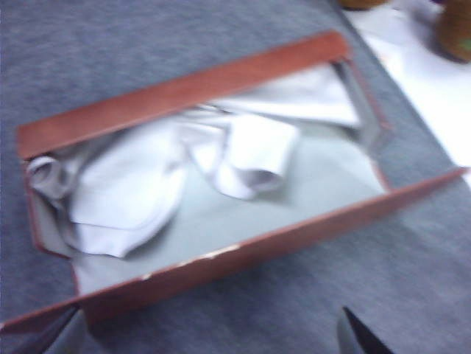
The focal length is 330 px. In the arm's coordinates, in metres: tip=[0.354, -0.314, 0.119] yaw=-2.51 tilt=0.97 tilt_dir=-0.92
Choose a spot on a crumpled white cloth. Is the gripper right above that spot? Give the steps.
Crumpled white cloth: at (153, 177)
Where the gripper would land: (222, 325)
Error right in the picture ≈ -0.036 m
Error up in the picture ≈ 0.063 m
Picture right, in the arm's axes = (cos(yaw), sin(yaw)) = (cos(-2.51), sin(-2.51)) = (-0.807, -0.590)
Picture up, in the arm's axes = (-sin(yaw), cos(yaw)) = (0.590, -0.807)
Move = error right · picture right + error up · picture up = -0.036 · (-0.807, -0.590) + 0.063 · (0.590, -0.807) = (0.066, -0.030) m
Goal = tip + move = (0.354, -0.314) + (0.066, -0.030) = (0.420, -0.344) m
Distance to move = √(0.066² + (-0.030)²) = 0.072 m
Lined up (within 0.02 m)? 0.072 ≥ 0.02, so no
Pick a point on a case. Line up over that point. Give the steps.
Case: at (184, 84)
Where the gripper would land: (222, 325)
Error right in the picture ≈ -0.020 m
Error up in the picture ≈ 0.099 m
Picture right, in the arm's axes = (cos(yaw), sin(yaw)) = (cos(-2.51), sin(-2.51)) = (-0.807, -0.590)
Picture up, in the arm's axes = (-sin(yaw), cos(yaw)) = (0.590, -0.807)
Move = error right · picture right + error up · picture up = -0.020 · (-0.807, -0.590) + 0.099 · (0.590, -0.807) = (0.075, -0.068) m
Goal = tip + move = (0.354, -0.314) + (0.075, -0.068) = (0.429, -0.382) m
Distance to move = √(0.075² + (-0.068)²) = 0.101 m
Already lined up (within 0.02 m)? 0.101 ≥ 0.02, so no
